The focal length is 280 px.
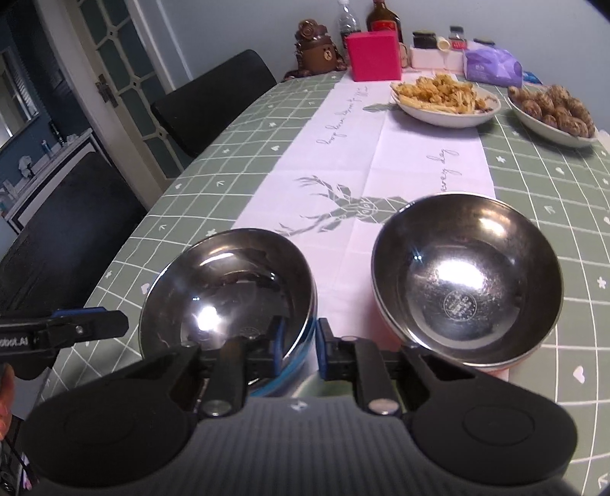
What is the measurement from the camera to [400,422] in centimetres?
5.0

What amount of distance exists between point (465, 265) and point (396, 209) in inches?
4.77

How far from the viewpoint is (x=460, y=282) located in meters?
0.187

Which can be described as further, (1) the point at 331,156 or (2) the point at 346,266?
(1) the point at 331,156

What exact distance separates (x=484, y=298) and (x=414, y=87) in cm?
37.5

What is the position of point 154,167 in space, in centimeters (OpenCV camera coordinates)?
(-100.1, -61.4, 172.0)

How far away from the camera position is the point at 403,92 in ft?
1.268

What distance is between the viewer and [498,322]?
15.5 centimetres

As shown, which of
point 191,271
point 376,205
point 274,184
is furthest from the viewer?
point 274,184

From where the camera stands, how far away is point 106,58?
3.523 ft

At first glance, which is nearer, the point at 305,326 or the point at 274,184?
the point at 305,326

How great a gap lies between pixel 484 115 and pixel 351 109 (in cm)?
25.4

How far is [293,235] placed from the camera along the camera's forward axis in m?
0.302

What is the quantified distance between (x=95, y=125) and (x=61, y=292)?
1.572m

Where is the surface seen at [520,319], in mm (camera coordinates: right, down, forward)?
(140, 40, 139)

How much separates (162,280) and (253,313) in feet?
0.230

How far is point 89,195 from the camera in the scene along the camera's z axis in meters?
0.412

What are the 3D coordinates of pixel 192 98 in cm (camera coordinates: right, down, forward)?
(-24.7, -36.3, 55.1)

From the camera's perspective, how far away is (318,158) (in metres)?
0.391

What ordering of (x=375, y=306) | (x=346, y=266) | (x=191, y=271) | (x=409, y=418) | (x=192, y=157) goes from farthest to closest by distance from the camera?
(x=192, y=157) → (x=346, y=266) → (x=375, y=306) → (x=191, y=271) → (x=409, y=418)

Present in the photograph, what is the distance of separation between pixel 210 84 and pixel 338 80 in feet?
1.061

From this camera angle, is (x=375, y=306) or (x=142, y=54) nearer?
(x=375, y=306)

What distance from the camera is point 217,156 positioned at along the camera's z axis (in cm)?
48.1
